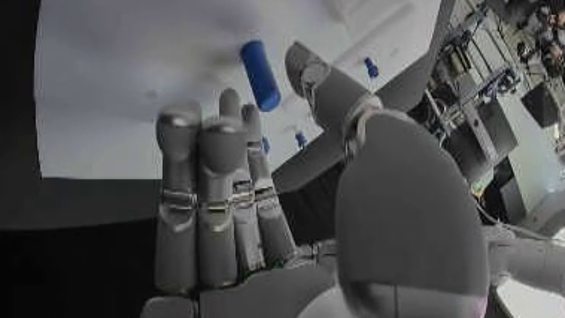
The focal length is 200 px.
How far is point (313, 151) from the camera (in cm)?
48.1
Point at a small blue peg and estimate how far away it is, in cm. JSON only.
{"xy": [258, 70], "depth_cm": 11.8}
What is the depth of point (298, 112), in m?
0.26
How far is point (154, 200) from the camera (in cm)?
27.6
